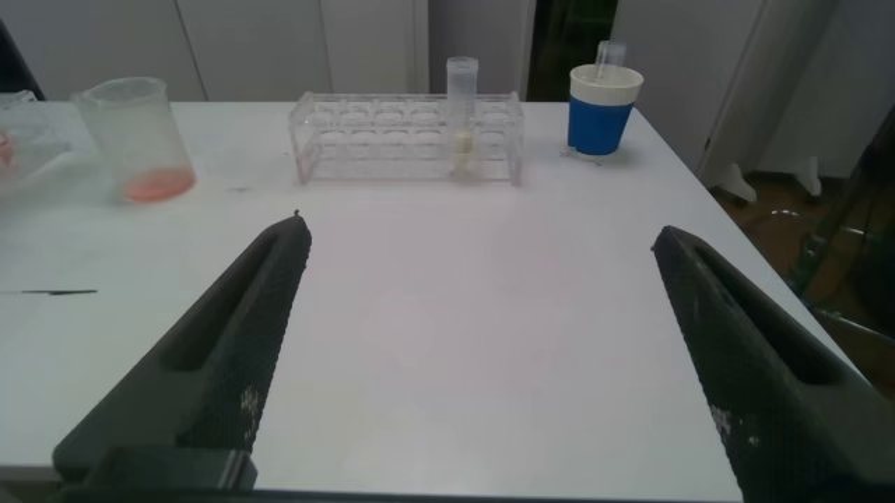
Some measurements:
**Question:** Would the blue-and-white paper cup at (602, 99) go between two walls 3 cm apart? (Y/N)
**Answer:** N

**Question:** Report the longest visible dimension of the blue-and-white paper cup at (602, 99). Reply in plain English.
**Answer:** About 9.6 cm.

